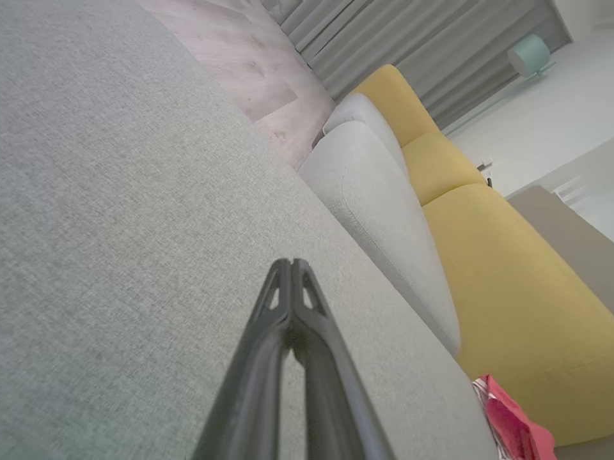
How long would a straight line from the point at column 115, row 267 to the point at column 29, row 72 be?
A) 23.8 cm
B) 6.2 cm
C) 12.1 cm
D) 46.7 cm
C
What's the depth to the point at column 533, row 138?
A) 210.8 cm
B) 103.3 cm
A
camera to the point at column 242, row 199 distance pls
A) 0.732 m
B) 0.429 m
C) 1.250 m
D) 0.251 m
D
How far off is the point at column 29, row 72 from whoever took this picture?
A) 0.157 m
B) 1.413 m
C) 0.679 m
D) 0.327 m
A
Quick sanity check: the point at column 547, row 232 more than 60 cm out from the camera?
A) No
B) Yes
B
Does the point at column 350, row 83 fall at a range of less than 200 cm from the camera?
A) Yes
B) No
B
